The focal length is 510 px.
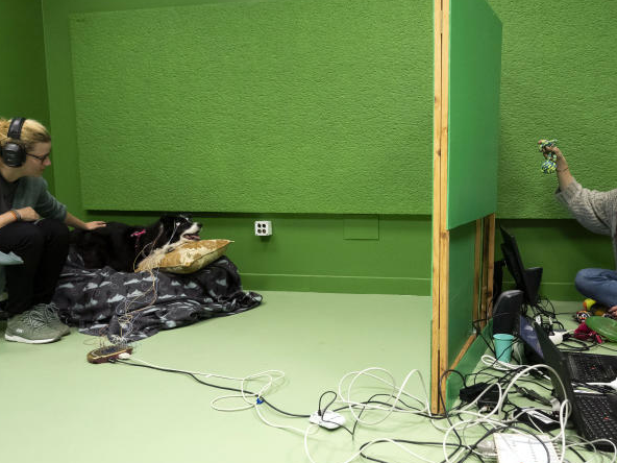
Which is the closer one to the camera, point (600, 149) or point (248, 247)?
point (600, 149)

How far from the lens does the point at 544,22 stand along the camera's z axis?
269 centimetres

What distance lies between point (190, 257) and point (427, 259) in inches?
53.3

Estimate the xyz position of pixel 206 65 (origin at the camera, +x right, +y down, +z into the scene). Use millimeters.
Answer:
(-605, -1011, 3214)

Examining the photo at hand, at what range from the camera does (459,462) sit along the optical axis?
129 centimetres

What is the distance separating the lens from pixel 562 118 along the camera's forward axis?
8.95 ft

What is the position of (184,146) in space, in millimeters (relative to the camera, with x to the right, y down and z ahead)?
(-758, -530, 3312)

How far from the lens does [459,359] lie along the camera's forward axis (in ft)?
5.86

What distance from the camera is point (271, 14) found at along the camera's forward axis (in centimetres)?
307

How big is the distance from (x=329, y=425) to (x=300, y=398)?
0.23 meters

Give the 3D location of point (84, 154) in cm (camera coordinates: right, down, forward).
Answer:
(-143, -49, 349)

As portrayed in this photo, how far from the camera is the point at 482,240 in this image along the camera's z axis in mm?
2265

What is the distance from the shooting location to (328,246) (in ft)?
10.5

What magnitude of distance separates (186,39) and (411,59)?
1375 millimetres

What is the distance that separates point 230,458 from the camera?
141cm

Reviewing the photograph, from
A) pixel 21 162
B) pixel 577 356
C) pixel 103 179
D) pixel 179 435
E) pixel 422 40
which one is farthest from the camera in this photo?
pixel 103 179

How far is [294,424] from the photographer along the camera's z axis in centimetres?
156

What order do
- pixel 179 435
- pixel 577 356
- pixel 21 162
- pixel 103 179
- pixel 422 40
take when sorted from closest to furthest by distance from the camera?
pixel 179 435 < pixel 577 356 < pixel 21 162 < pixel 422 40 < pixel 103 179

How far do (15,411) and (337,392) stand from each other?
3.41 ft

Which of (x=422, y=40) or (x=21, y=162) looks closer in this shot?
(x=21, y=162)

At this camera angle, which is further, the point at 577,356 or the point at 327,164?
the point at 327,164

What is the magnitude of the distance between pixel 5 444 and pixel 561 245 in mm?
2720

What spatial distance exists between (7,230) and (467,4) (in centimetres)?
211
